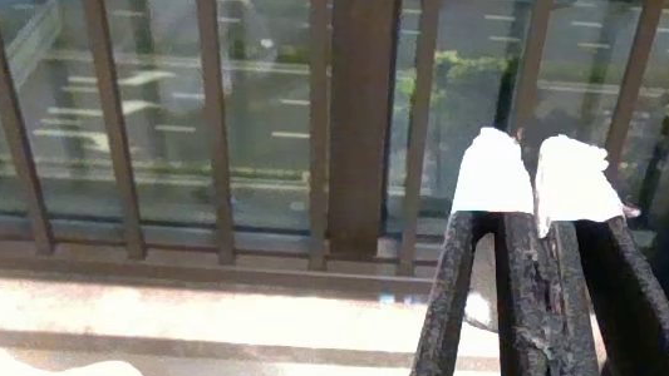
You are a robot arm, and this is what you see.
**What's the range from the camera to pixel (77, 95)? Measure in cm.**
Pixel (77, 95) sits about 111.5 centimetres away.

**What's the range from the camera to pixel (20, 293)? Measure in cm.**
Pixel (20, 293) sits about 120.8 centimetres away.

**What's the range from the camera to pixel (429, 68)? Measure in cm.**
Pixel (429, 68) sits about 98.5 centimetres away.

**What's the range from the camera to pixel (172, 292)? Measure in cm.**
Pixel (172, 292) sits about 121.3 centimetres away.

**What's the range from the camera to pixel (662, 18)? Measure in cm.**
Pixel (662, 18) sits about 89.5 centimetres away.

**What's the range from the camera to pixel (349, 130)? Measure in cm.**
Pixel (349, 130) sits about 104.2 centimetres away.

